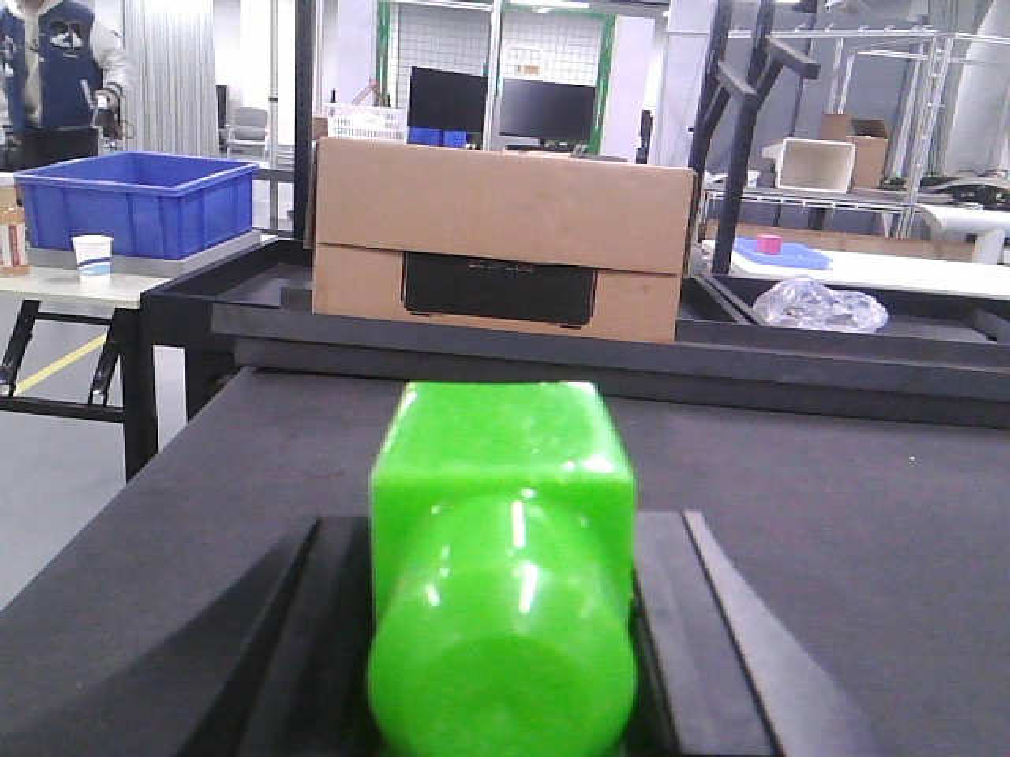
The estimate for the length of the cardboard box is 44.4 cm.
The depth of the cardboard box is 93.7 cm.
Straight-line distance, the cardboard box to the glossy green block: 86.8 cm.
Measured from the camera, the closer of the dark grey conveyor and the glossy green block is the glossy green block.
